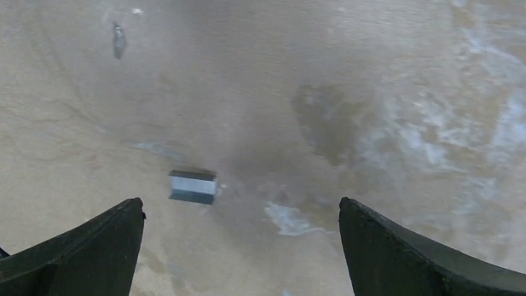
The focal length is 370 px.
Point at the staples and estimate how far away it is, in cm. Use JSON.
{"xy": [193, 187], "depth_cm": 17.6}
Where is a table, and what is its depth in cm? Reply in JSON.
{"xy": [385, 54], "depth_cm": 14.5}
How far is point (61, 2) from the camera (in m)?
0.152
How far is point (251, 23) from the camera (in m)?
0.146
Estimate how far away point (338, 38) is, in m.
0.145
